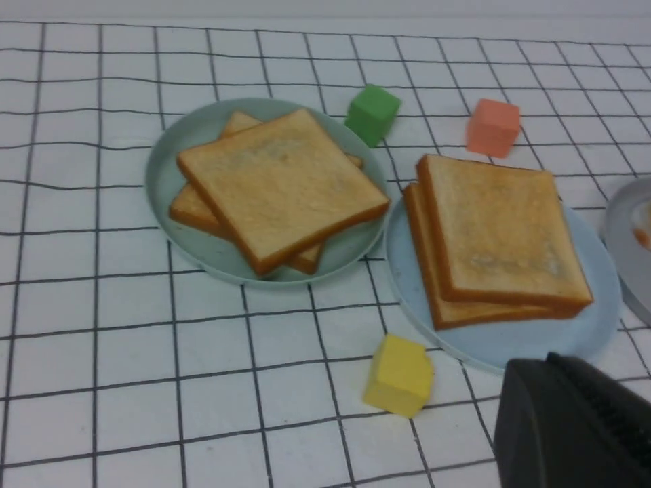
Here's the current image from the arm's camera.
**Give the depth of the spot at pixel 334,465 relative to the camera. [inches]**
14.4 in

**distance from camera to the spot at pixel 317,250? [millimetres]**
436 mm

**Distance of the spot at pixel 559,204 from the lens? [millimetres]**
480 mm

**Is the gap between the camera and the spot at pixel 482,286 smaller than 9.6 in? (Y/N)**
N

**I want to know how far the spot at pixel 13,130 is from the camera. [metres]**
0.460 m

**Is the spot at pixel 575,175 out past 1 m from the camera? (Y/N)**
N

